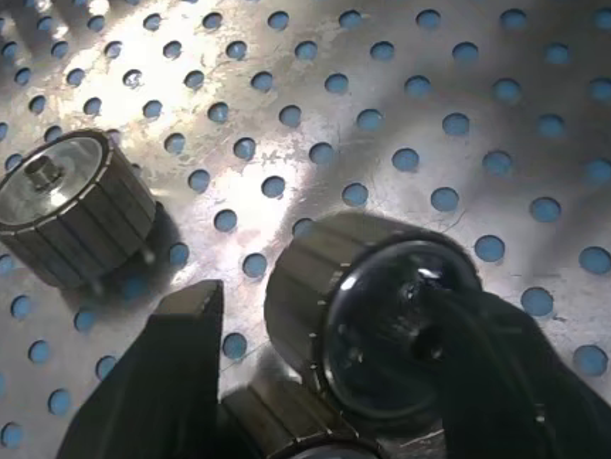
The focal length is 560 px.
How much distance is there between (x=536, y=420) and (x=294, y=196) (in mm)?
89

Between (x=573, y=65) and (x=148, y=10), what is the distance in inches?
5.02

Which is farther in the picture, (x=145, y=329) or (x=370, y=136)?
(x=370, y=136)

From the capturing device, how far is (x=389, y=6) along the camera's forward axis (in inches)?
6.37

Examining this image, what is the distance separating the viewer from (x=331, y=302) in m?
0.10

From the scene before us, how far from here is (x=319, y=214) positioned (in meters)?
0.14

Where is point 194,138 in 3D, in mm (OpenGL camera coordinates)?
(-32, 26, -159)

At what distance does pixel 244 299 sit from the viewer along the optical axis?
136 millimetres

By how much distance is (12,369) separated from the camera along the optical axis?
0.14 metres

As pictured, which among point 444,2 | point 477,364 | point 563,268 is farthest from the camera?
point 444,2

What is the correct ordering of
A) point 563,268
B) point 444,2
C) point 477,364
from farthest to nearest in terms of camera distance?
1. point 444,2
2. point 563,268
3. point 477,364

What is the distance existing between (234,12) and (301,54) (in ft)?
0.10

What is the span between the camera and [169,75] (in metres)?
0.17

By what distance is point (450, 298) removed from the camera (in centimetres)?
9.8

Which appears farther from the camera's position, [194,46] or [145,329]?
[194,46]

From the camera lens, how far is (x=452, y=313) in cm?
9.4

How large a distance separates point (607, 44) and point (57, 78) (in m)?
0.16

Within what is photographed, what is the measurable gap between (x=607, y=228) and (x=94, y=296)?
0.409 feet

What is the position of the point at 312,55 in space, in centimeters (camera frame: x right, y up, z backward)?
(0.2, 5.0, -16.1)

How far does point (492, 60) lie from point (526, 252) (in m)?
0.05

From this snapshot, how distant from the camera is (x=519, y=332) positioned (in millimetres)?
84

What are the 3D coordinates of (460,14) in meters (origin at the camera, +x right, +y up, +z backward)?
(0.042, 0.059, -0.156)
